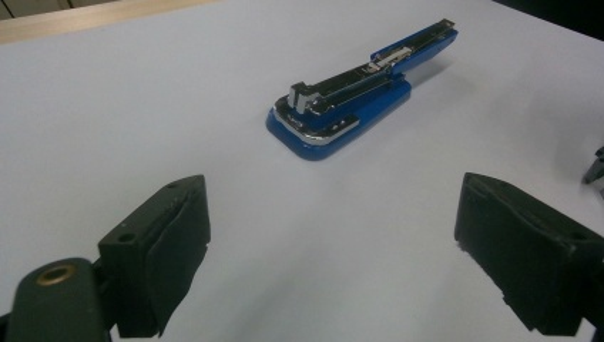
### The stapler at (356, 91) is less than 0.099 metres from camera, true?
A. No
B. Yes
A

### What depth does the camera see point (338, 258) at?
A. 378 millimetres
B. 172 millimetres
B

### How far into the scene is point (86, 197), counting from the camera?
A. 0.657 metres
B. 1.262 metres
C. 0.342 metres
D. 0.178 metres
D

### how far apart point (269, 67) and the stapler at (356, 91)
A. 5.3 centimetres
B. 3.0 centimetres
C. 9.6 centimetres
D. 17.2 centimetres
C

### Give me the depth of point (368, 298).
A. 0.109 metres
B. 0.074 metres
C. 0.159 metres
C

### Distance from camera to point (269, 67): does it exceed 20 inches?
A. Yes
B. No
B

